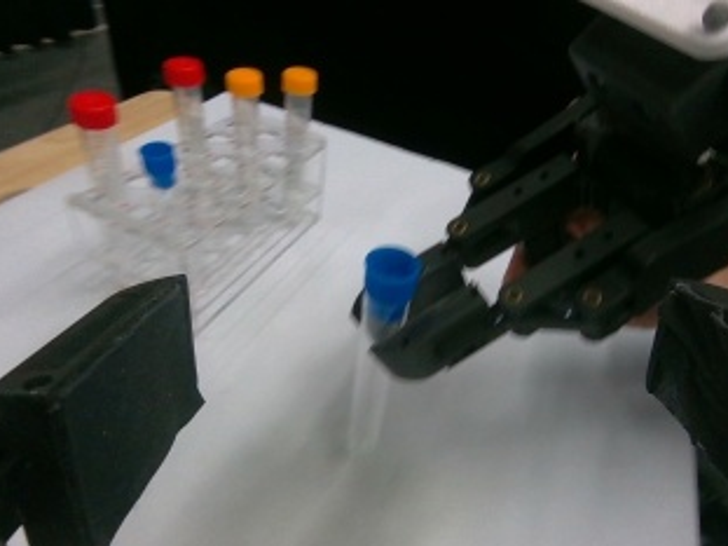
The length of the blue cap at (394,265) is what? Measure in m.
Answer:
0.022 meters
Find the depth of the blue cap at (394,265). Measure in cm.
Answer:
15.6 centimeters
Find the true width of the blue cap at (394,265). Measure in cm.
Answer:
1.5 centimeters
